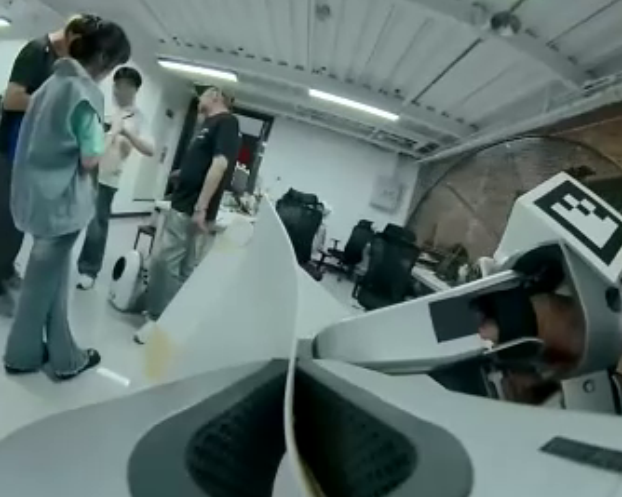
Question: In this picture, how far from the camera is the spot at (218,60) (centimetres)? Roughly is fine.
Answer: The range from the camera to the spot at (218,60) is 340 centimetres.

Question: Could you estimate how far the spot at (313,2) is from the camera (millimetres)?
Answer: The spot at (313,2) lies at roughly 2053 millimetres from the camera.

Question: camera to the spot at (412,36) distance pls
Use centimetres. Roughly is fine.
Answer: The depth of the spot at (412,36) is 220 centimetres.

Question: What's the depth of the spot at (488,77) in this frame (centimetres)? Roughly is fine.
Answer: From where the picture was taken, the spot at (488,77) is about 240 centimetres away.

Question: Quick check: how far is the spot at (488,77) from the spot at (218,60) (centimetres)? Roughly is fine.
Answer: The straight-line distance between the spot at (488,77) and the spot at (218,60) is 350 centimetres.

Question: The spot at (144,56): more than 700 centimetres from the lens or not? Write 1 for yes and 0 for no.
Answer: 0

